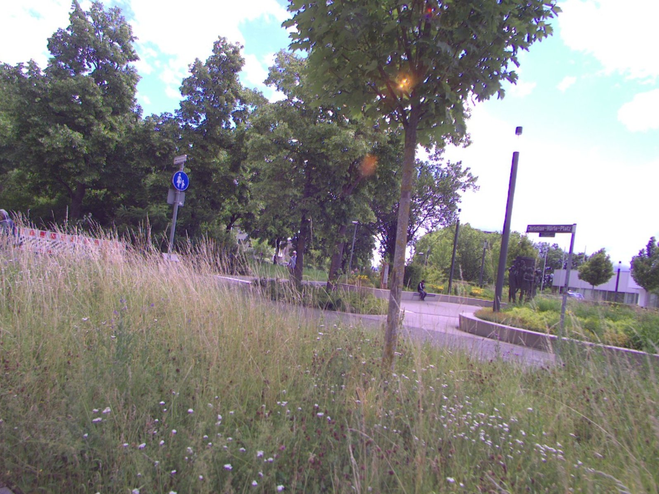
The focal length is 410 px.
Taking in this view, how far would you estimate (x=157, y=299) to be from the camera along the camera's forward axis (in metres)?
5.21

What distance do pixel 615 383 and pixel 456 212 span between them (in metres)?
25.0

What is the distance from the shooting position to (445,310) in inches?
850

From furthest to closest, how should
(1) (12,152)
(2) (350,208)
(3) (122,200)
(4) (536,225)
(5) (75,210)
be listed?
(3) (122,200)
(5) (75,210)
(1) (12,152)
(2) (350,208)
(4) (536,225)

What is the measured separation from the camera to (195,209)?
780 inches

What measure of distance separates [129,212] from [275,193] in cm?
1122

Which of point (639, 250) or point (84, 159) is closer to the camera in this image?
point (84, 159)

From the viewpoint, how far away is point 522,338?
405 inches

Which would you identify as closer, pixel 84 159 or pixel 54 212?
pixel 84 159

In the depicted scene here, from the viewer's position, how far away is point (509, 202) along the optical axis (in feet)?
42.8

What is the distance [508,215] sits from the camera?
13022 millimetres

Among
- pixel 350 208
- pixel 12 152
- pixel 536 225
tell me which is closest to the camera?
pixel 536 225

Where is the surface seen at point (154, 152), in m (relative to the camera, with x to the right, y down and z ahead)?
(-8.53, -4.43, 19.57)

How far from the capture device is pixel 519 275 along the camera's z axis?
2324 cm

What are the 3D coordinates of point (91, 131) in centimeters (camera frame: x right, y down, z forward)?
(-1119, -523, 1876)

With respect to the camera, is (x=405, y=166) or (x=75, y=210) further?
(x=75, y=210)

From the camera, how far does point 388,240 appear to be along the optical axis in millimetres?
30897

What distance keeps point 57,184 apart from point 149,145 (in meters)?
5.86

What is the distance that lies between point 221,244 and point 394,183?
447 inches

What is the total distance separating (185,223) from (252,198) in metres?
3.64

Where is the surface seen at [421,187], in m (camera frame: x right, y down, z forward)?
(6.12, -3.80, 27.62)

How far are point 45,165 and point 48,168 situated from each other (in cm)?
331

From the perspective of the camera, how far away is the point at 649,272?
94.2 feet
